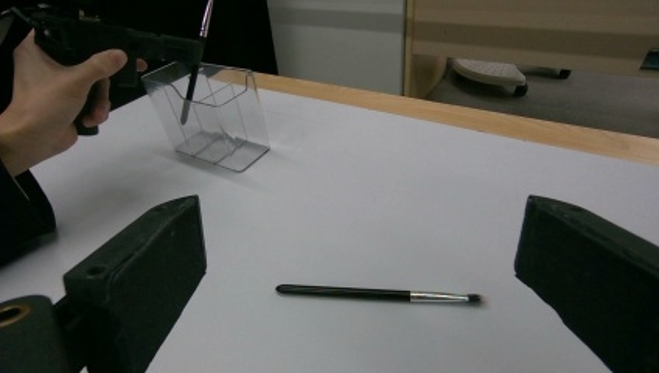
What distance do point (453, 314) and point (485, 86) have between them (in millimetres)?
1849

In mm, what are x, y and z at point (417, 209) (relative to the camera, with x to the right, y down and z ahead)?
(85, 21, 320)

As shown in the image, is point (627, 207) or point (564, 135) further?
point (564, 135)

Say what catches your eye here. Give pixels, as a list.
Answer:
- clear box (209, 117)

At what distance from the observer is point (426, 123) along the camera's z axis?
0.44 meters

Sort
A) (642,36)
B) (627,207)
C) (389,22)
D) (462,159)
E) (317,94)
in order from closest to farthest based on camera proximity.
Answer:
(627,207), (462,159), (317,94), (642,36), (389,22)

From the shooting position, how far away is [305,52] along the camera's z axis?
5.389 ft

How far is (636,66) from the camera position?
1.08 metres

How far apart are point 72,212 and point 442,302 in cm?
38.4

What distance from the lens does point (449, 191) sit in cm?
33.4

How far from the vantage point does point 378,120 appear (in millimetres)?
456

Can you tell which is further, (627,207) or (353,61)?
(353,61)

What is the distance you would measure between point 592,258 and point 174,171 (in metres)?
0.42

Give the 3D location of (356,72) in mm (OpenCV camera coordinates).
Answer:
(136, -545, 1596)

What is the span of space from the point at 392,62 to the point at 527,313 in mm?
1420

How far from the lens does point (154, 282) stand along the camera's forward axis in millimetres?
68

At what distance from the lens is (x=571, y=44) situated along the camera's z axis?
1.14 m

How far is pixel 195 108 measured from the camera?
35.8 cm
